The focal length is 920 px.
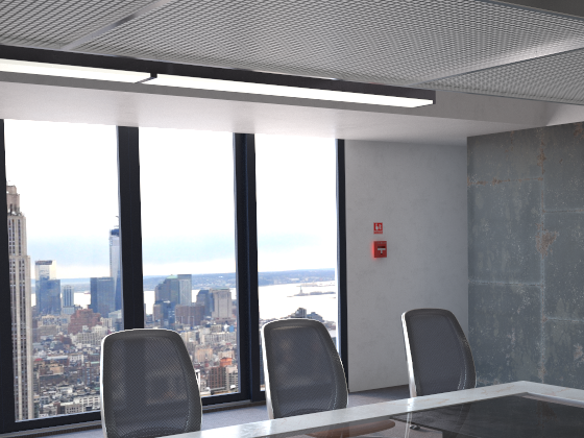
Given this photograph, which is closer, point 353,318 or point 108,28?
point 108,28

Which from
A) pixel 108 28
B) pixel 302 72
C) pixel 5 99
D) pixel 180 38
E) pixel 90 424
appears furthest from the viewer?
pixel 90 424

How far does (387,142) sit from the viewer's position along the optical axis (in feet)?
31.6

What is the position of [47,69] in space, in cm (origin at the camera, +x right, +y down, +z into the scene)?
(-121, -74, 472)

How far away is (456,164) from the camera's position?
10167 millimetres

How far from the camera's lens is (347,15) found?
3.03 m

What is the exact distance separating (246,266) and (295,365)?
13.3 ft

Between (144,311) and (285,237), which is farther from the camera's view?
(285,237)

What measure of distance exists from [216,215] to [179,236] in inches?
16.6

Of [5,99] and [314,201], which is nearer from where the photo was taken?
[5,99]

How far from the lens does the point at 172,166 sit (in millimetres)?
8373

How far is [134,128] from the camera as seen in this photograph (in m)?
8.16

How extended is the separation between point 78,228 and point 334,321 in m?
2.77

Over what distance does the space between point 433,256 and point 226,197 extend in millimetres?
2558

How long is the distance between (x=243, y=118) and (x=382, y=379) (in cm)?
348

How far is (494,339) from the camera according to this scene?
8743mm

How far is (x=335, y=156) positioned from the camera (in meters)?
9.30

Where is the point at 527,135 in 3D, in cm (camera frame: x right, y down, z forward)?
(215, -76, 843)

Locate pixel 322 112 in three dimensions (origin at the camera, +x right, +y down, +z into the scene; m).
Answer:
(0.24, -0.81, 7.13)

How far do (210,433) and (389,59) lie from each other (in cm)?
176

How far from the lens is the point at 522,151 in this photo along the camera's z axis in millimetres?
8467

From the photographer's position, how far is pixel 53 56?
469 centimetres

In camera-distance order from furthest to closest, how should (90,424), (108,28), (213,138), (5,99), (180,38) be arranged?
(213,138) → (90,424) → (5,99) → (180,38) → (108,28)
